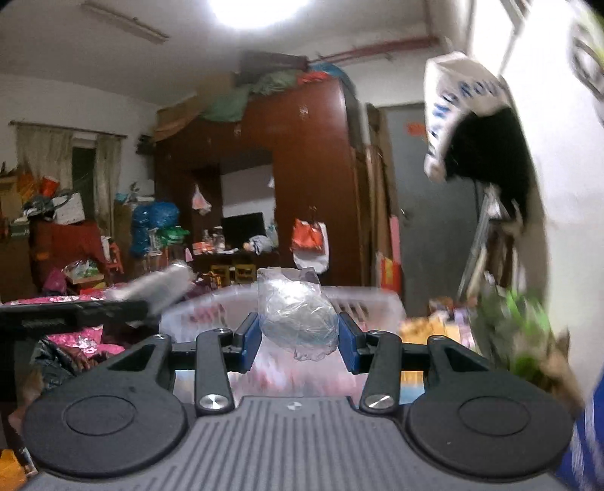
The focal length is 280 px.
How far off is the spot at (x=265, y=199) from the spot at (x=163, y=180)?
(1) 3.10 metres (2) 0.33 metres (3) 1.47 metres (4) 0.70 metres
3
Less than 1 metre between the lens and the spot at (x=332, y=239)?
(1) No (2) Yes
1
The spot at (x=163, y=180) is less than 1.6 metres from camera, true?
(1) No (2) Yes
1
